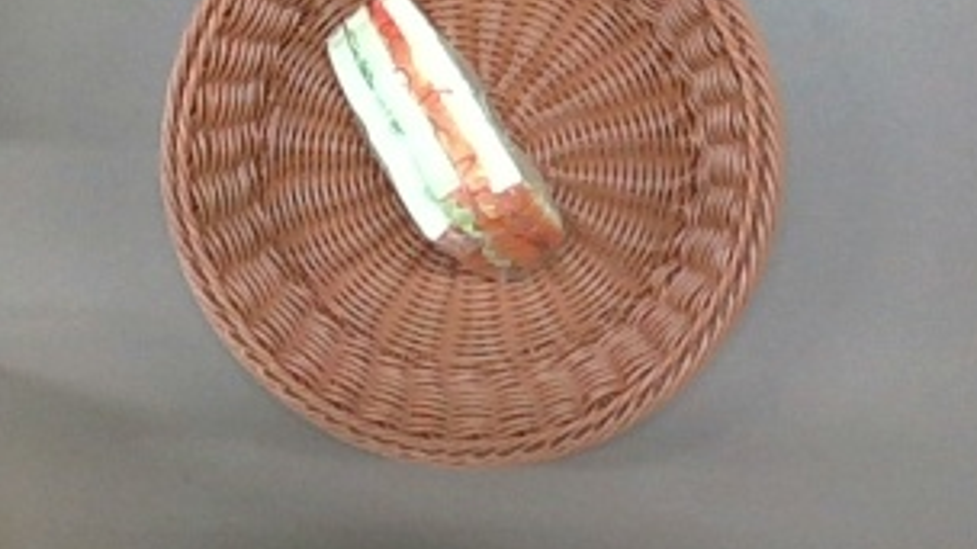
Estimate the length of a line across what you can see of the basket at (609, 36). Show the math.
True span ≈ 29.1 cm
Opposite edges: (162, 152), (779, 152)
Apparent span = 779 − 162 = 617 px
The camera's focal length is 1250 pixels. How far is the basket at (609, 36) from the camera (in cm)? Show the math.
Distance = focal length × true span / apparent span = 1250 × 29.1 / 617 = 59.0 cm
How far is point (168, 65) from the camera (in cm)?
63.9
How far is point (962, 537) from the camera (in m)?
0.672
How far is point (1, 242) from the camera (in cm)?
65.8
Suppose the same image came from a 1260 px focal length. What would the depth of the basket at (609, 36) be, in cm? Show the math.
Distance = focal length × true span / apparent span = 1260 × 29.1 / 617 = 59.4 cm
